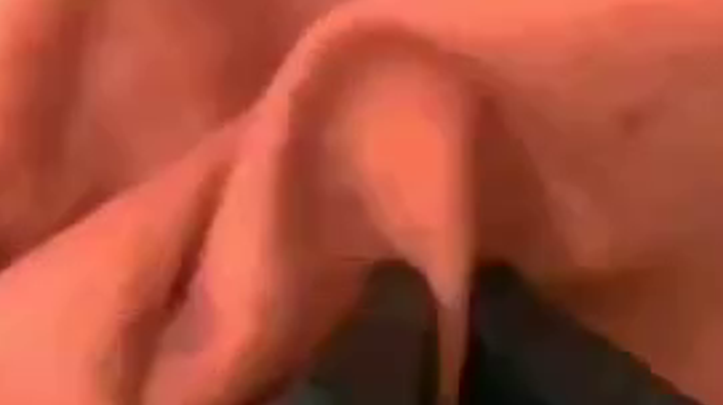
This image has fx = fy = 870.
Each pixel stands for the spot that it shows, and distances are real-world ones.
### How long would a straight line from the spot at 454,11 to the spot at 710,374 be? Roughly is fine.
about 5 cm

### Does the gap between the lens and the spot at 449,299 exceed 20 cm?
no

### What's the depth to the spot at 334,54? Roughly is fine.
about 9 cm

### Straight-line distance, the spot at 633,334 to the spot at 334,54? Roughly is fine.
about 5 cm

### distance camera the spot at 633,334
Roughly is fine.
about 10 cm

